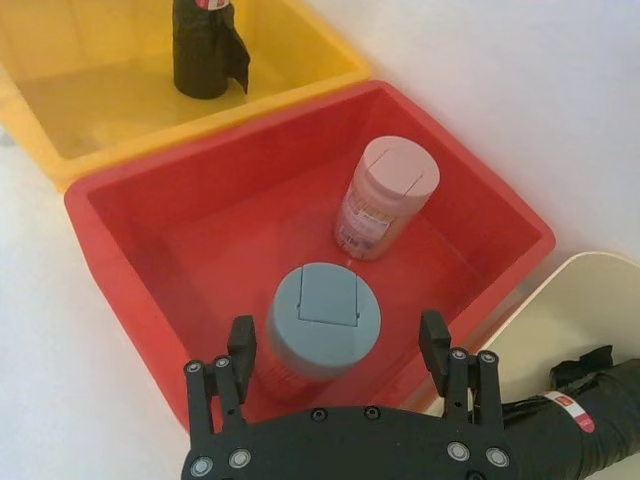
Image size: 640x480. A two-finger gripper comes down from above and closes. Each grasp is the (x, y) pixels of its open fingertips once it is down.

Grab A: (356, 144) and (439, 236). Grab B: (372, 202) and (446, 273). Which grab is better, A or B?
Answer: A

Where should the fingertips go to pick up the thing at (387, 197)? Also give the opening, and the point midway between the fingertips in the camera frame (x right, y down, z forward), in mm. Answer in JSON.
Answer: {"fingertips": [[338, 168], [429, 222]], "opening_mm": 72, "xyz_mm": [42, -30, 266]}

